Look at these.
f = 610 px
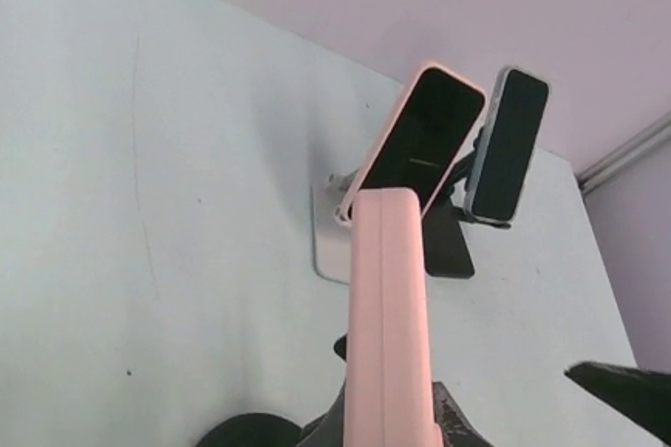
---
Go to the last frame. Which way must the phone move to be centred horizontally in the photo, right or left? left
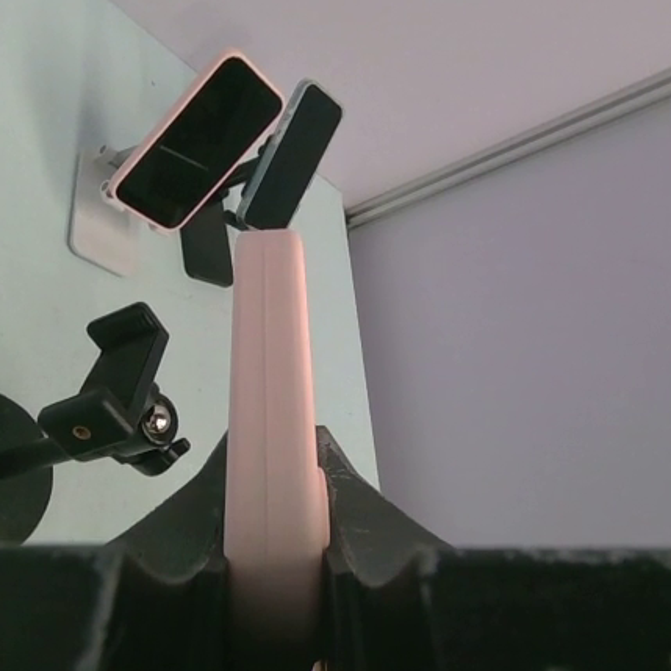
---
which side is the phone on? left
